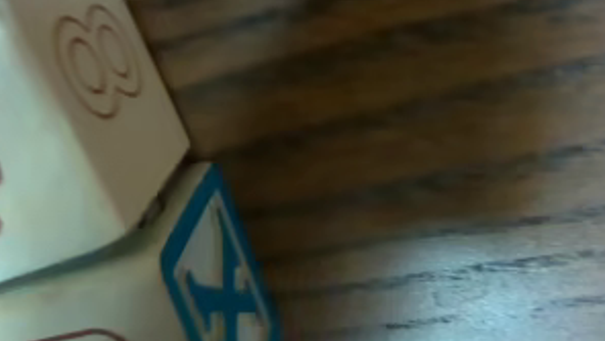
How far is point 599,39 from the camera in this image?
0.083 m

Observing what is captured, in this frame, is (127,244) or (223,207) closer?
(127,244)

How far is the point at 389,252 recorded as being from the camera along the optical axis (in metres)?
0.096

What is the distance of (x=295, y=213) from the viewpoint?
0.095 meters

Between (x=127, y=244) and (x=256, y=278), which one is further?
(x=256, y=278)

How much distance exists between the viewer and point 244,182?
0.094 m

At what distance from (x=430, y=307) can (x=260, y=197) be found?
1.18 inches

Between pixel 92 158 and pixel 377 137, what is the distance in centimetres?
4.1

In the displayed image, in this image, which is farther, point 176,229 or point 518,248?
point 518,248

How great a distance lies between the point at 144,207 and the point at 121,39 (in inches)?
0.85

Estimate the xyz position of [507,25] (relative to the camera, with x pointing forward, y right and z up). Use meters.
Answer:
(0.084, 0.024, 0.017)

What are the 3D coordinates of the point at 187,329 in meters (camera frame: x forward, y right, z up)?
(0.069, -0.012, -0.017)

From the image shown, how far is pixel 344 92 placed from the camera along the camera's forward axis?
88 mm

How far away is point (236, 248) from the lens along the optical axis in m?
0.091

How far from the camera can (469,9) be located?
0.273ft

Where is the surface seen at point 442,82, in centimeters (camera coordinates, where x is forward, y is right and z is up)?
(8.7, 1.7, 1.1)

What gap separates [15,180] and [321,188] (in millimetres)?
44

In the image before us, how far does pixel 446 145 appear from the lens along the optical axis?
0.089 m

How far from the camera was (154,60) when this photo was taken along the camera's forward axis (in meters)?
0.088
